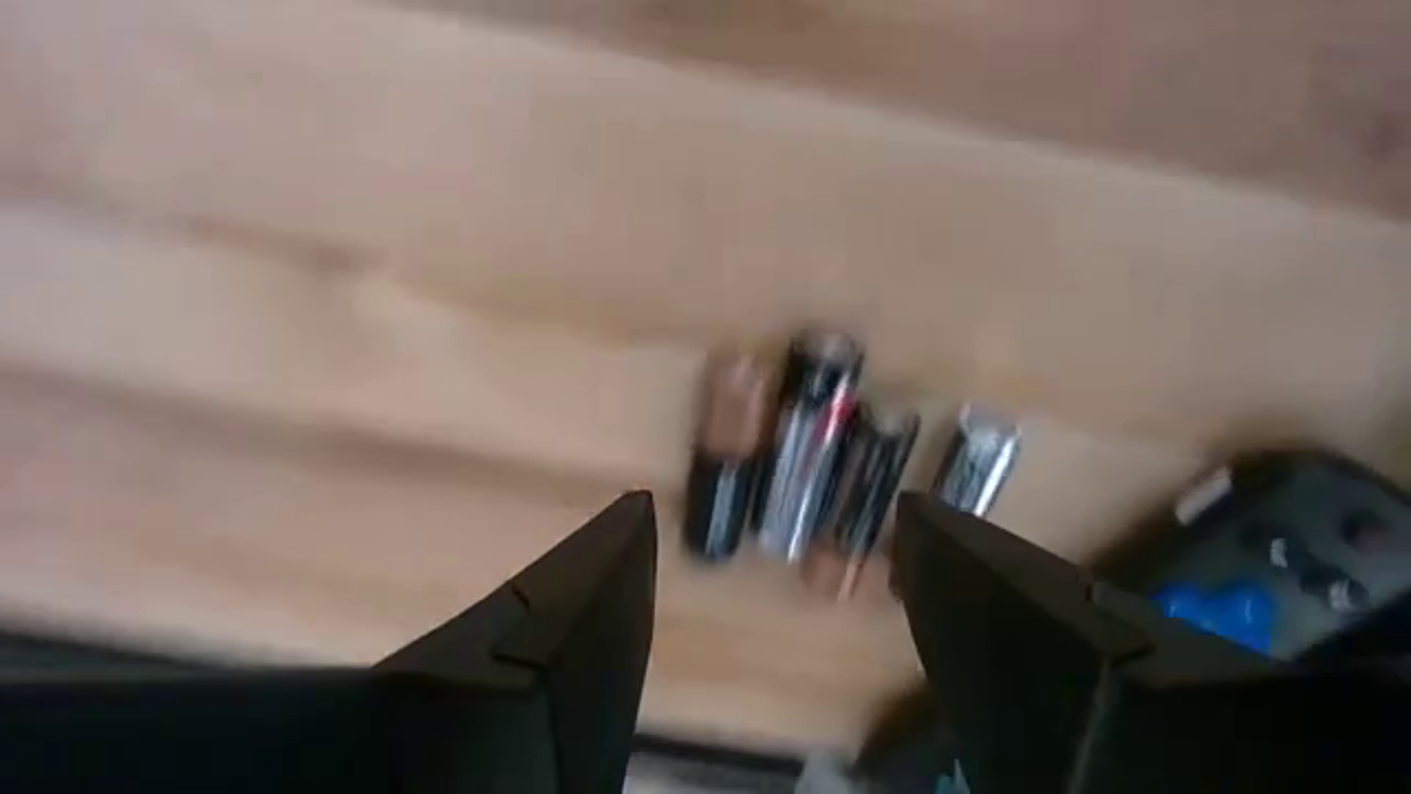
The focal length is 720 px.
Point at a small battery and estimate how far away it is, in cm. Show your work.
Location: (982, 453)
Edge pixels: (946, 450), (1008, 473)
Size in the image = √((1008 - 946)² + (473 - 450)²) = 66 px
Actual size ≈ 1.4 cm
Depth = focal length × actual size / size in the image = 720 × 1.4 / 66 = 15.3 cm
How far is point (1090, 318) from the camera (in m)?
0.137
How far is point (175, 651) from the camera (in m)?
0.202
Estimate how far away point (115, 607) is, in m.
0.192
